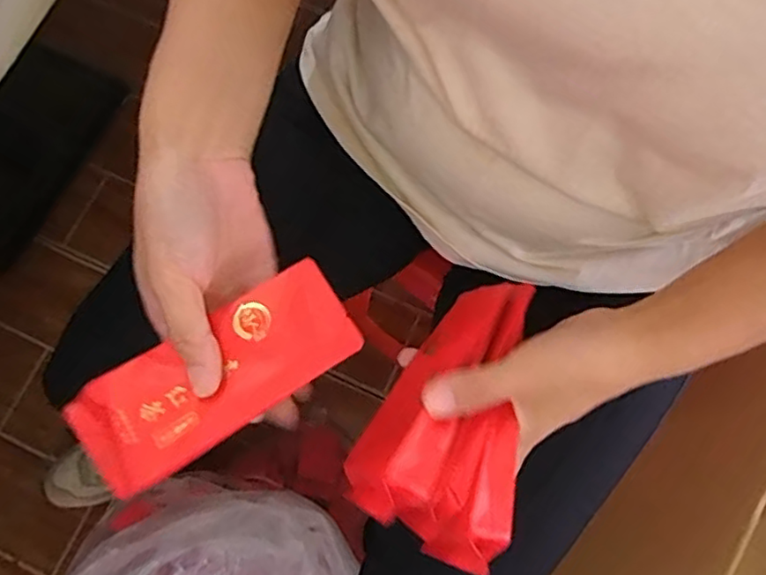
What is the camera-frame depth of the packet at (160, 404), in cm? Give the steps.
Edge pixels: (87, 456), (341, 303)
Real size parallel to the image plane ≈ 14.7 cm
Apparent size = √((341 − 87)² + (456 − 303)²) = 297 px
Focal length ≈ 630 px
Depth = focal length × real size ÷ apparent size = 630 × 14.7 ÷ 297 = 31.2 cm
